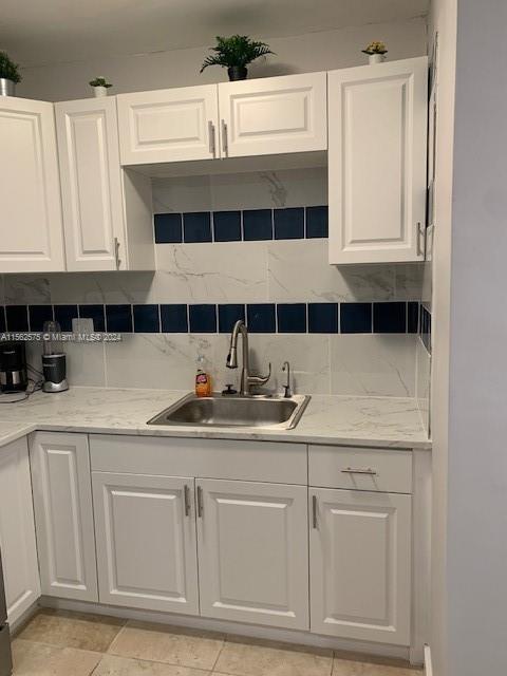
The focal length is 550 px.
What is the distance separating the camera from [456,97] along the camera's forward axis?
1.19 meters

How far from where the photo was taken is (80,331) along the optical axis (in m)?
2.87

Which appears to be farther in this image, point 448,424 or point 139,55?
point 139,55

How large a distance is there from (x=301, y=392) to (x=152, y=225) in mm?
1087

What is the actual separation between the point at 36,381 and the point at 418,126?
7.43ft

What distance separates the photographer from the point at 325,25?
7.77ft

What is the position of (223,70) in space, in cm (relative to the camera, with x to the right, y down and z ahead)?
(-14, -124, 255)

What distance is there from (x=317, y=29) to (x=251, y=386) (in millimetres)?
1616

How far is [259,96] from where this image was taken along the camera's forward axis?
86.4 inches

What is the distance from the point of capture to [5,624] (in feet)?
6.63

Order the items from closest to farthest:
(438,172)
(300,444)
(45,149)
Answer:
(438,172) → (300,444) → (45,149)

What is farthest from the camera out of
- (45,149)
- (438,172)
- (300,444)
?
(45,149)

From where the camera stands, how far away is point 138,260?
256 centimetres

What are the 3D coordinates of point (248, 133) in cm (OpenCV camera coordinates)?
(-2, -83, 222)

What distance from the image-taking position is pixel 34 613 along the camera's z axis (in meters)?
2.40

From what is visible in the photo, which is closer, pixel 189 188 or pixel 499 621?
pixel 499 621

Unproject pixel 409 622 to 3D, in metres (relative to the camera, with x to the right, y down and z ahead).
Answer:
(0.57, 1.04, 2.01)

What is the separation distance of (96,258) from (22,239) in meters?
0.34

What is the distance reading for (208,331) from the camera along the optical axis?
2.71 metres

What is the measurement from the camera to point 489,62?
1.17m

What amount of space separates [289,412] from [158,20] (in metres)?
1.76

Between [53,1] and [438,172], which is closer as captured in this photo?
[438,172]

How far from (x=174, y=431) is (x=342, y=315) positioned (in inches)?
37.5
